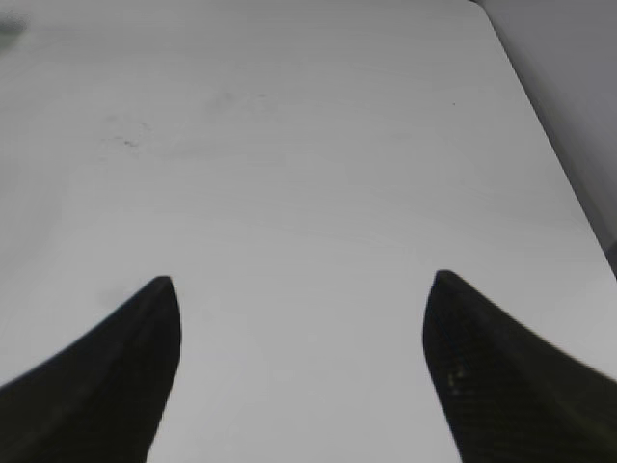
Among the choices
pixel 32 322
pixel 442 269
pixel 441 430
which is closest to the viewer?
pixel 441 430

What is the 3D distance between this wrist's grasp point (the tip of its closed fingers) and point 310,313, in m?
0.226

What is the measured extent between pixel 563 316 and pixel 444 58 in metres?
0.318

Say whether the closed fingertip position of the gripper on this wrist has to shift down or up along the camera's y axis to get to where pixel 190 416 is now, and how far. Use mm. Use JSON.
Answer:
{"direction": "down", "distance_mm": 100}

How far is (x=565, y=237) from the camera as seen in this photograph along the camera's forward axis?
0.398m

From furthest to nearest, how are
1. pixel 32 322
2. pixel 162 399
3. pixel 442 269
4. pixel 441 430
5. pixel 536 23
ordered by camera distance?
pixel 536 23 > pixel 442 269 > pixel 32 322 > pixel 441 430 > pixel 162 399

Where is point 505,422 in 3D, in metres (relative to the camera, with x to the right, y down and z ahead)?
(0.033, 0.035, 0.081)

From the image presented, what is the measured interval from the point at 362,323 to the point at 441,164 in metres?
0.181

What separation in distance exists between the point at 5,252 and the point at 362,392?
0.922 ft

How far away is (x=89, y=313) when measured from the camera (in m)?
0.332

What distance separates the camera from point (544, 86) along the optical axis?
1.728 ft

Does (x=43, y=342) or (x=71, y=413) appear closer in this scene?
(x=71, y=413)

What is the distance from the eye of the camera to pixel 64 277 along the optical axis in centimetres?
34.7

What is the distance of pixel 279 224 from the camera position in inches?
15.29

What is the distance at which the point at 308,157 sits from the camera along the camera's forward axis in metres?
0.436

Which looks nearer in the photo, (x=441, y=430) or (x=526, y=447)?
(x=526, y=447)

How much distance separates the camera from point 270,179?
41.7cm

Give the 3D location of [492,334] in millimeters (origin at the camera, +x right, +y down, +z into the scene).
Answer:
(34, 23, 89)

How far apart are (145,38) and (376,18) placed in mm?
274

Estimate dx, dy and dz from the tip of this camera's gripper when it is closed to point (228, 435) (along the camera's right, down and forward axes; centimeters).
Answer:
(-4.9, 10.9, 16.9)

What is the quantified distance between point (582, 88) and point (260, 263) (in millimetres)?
366

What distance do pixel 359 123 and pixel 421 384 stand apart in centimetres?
25.4

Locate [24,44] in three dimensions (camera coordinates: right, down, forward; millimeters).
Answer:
(-307, -182, 512)

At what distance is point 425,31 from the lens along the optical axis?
0.574m

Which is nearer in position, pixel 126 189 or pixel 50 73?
pixel 126 189

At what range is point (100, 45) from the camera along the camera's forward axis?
51.8cm

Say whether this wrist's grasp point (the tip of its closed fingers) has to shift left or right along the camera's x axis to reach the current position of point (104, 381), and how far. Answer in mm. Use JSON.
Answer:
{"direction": "left", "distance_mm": 32}
